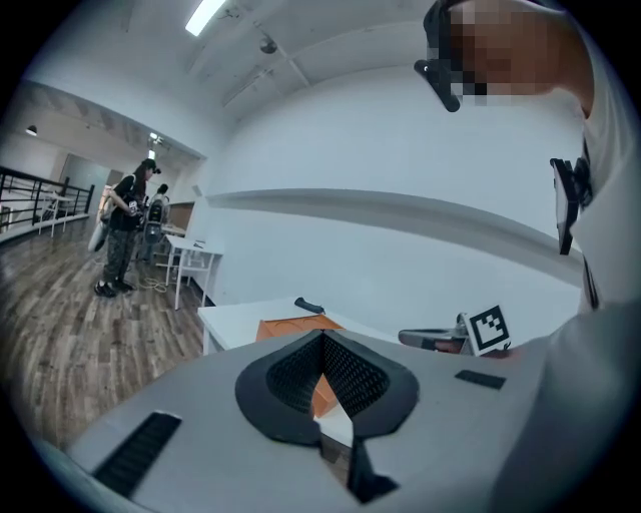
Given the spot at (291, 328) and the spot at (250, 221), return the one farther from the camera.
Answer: The spot at (250, 221)
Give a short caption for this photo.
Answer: Gripper's view of a white-walled workspace
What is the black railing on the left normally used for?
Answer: It keeps people from falling over an edge.
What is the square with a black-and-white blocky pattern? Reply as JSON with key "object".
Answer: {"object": "fiducial marker"}
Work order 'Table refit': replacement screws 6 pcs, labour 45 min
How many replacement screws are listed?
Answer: 6 pcs
